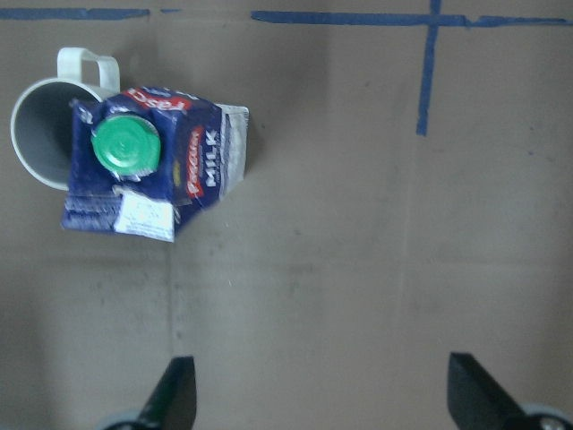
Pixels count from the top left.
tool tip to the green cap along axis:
44mm
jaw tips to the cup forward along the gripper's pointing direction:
186mm
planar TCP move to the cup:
left by 215mm, then up by 115mm
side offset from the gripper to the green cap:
left by 89mm
